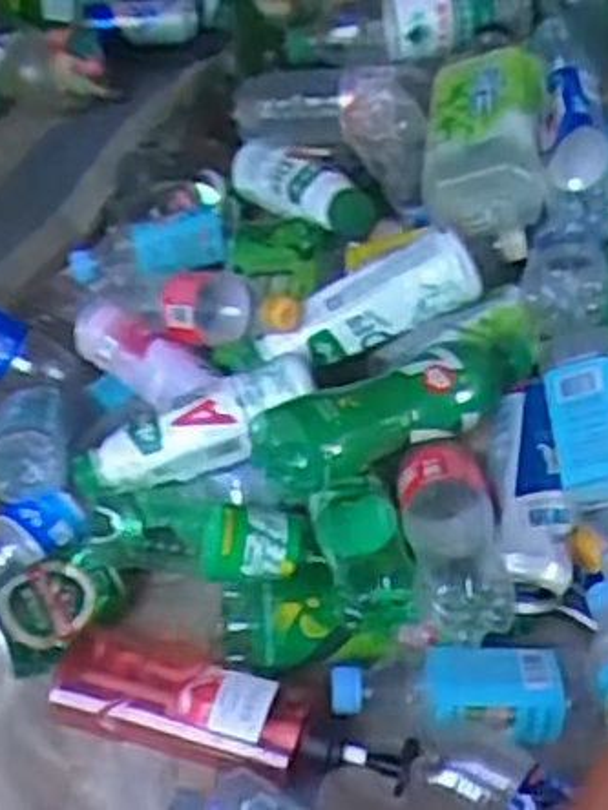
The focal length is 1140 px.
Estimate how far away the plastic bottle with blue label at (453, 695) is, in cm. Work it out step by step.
Edges: (330, 691), (576, 698)
True size: about 16.8 cm
Size in pixels = sqrt((576 - 330)^2 + (698 - 691)^2) = 246 px
Depth = focal length * true size / size in pixels = 1140 * 16.8 / 246 = 77.9 cm
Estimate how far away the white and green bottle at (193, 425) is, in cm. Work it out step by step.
Edges: (77, 485), (315, 382)
True size: about 20.2 cm
Size in pixels = sqrt((315 - 77)^2 + (485 - 382)^2) = 259 px
Depth = focal length * true size / size in pixels = 1140 * 20.2 / 259 = 88.9 cm
